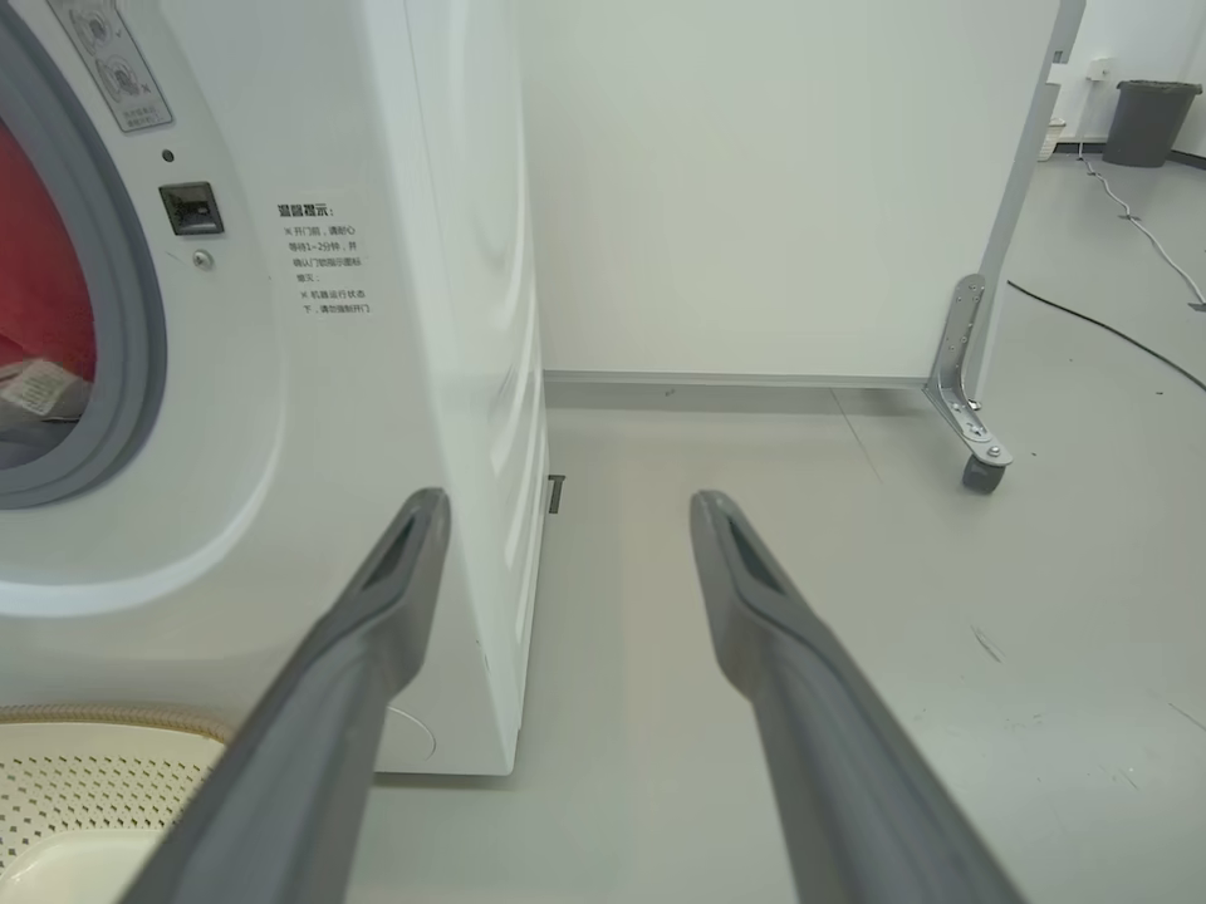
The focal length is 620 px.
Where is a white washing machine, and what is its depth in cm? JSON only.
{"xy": [112, 563], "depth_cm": 37.0}
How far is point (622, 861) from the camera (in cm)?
44.0
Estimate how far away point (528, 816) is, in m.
0.47
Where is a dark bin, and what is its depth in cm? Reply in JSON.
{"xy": [1156, 102], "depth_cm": 203.1}
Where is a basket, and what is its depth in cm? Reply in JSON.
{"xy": [28, 799], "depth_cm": 44.1}
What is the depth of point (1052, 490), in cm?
75.5
